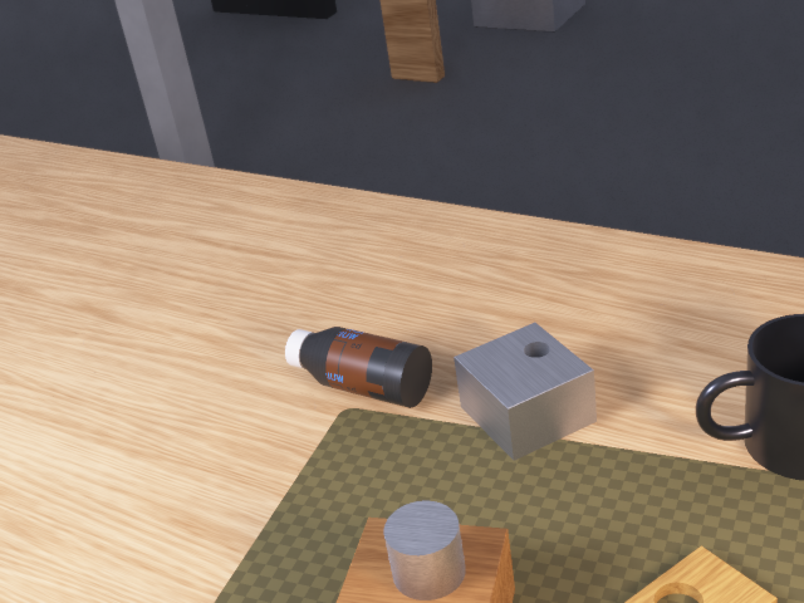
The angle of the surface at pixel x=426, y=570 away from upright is 0°.
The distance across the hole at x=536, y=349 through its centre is 19 mm.
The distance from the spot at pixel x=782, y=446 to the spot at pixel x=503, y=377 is 191 mm.
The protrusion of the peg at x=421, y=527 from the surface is 36 mm.
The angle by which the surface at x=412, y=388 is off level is 90°.
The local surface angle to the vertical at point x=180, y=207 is 90°.
